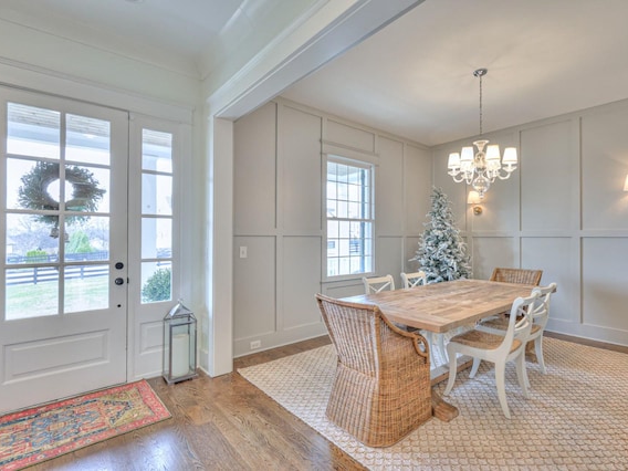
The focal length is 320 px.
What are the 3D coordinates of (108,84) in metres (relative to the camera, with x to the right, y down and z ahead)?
(-1.72, -1.27, 2.82)

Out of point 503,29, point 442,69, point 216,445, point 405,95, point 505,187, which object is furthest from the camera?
point 505,187

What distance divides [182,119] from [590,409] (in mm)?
4215

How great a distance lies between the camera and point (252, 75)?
2523 millimetres

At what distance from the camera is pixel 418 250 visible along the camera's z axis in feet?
17.5

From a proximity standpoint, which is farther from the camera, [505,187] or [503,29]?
[505,187]

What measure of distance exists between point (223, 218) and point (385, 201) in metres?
2.78

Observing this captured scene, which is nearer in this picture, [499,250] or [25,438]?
[25,438]

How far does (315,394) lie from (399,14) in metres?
2.71

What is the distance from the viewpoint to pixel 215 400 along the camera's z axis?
104 inches

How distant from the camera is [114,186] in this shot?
2.87 meters

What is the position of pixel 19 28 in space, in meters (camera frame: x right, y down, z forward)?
(-2.15, -1.52, 2.47)

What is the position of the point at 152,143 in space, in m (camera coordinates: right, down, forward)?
(-1.49, -0.85, 3.07)

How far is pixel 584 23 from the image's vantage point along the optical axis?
237 centimetres

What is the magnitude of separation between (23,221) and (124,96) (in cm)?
128

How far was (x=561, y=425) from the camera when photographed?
2161 mm

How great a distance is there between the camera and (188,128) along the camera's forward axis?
128 inches

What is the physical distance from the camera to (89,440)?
214 cm

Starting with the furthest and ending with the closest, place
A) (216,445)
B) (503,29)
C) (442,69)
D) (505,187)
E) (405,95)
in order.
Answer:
(505,187), (405,95), (442,69), (503,29), (216,445)

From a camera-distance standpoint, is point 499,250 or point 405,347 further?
point 499,250

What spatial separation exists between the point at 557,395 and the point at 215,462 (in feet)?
8.67

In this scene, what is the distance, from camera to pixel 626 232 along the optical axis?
371 cm

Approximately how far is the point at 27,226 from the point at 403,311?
2.89 metres
